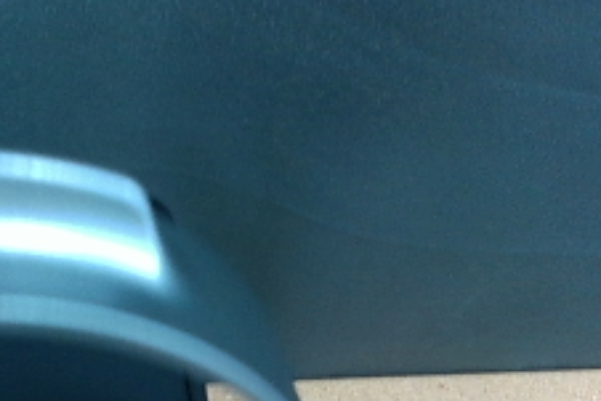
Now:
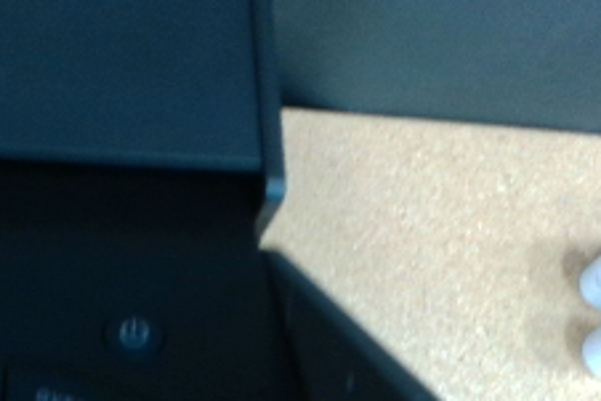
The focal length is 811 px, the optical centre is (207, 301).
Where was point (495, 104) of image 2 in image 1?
[429, 360]
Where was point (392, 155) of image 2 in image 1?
out of view
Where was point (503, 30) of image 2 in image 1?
[423, 308]
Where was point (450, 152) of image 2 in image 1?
out of view
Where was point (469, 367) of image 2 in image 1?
out of view
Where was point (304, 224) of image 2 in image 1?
out of view
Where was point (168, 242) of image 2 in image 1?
out of view
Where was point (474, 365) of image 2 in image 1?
out of view
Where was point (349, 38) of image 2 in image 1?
[286, 324]
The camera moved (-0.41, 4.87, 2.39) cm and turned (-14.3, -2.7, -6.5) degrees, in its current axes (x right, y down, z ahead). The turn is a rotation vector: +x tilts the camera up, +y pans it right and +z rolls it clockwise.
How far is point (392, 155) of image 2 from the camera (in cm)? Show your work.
In image 1: out of view, so can't triangulate
Depth: about 55.9 cm
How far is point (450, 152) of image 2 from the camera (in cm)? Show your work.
In image 1: out of view, so can't triangulate
Depth: about 56.9 cm
